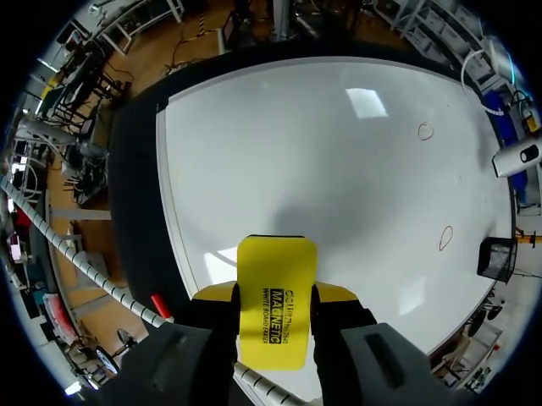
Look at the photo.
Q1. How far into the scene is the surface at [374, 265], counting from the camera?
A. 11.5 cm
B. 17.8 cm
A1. B

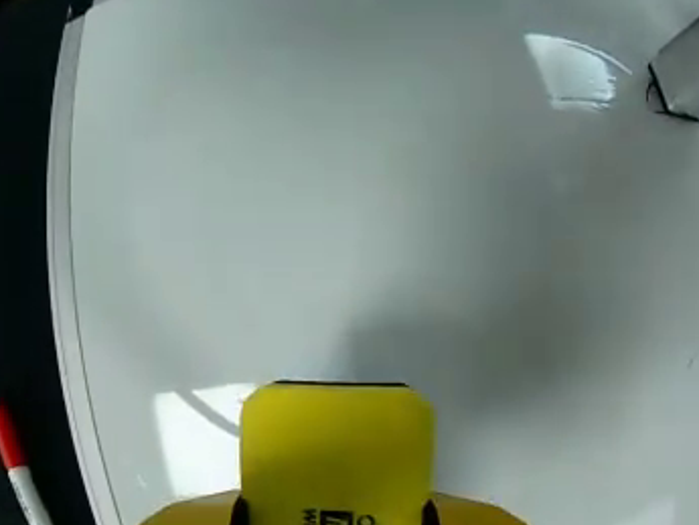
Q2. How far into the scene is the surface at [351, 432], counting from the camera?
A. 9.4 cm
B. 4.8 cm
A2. A

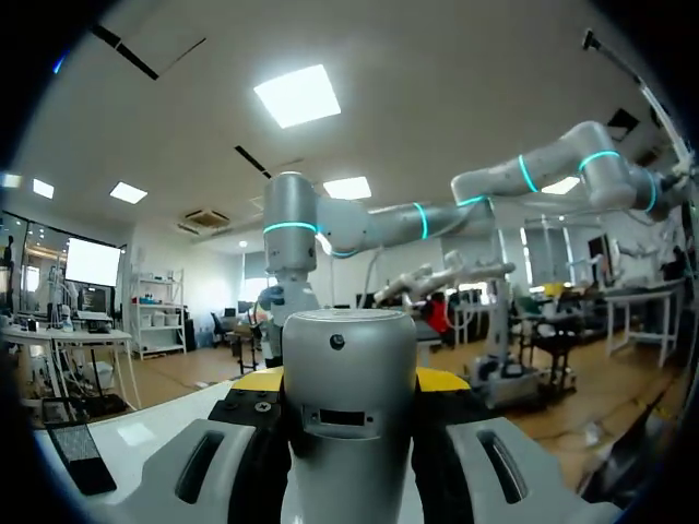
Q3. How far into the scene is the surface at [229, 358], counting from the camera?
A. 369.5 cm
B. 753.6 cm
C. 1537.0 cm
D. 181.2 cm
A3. A

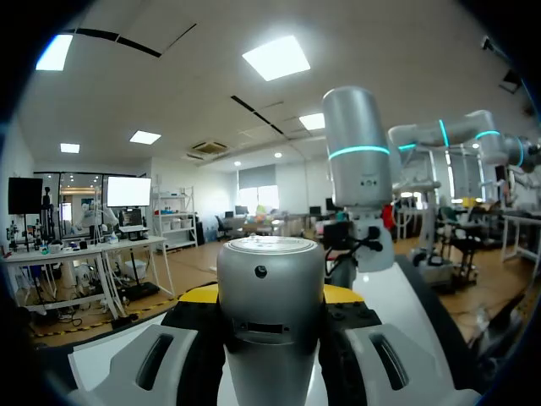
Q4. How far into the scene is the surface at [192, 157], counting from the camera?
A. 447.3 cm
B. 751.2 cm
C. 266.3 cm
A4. A

